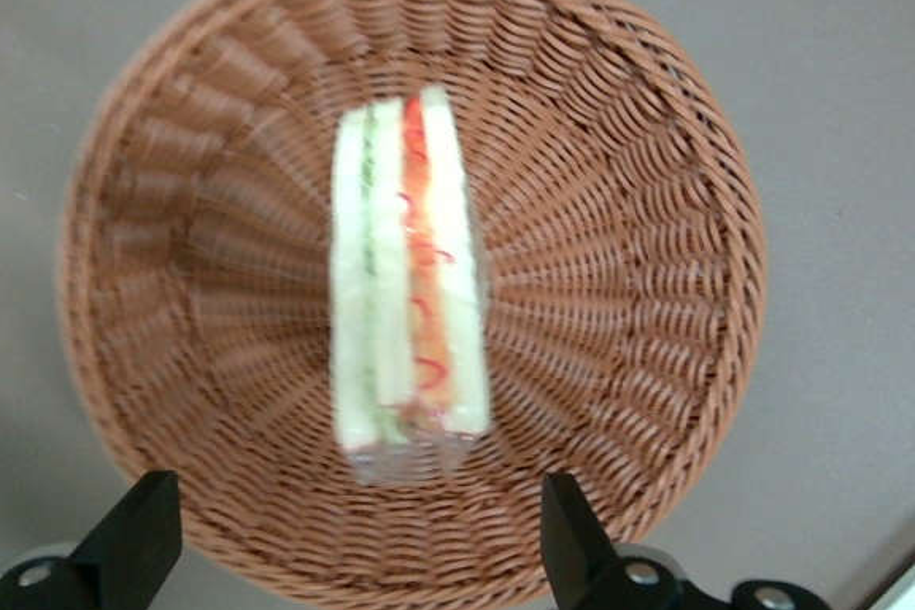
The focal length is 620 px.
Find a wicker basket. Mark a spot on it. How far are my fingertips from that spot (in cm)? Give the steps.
Where the fingertips would meet: pixel (365, 482), depth ≈ 16.3 cm
Wicker basket: pixel (216, 135), depth ≈ 27.7 cm
Ahead = object depth - fingertip depth = 27.7 - 16.3 = 11.4 cm
Right of the fingertips ≈ -7.5 cm
Down from the fingertips ≈ -12.0 cm
Distance = √(ahead² + right² + down²) = √(11.4² + (-7.5)² + (-12.0)²) = 18.2 cm
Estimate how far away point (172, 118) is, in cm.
25.6
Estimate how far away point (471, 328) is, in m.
0.194
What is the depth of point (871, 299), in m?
0.313
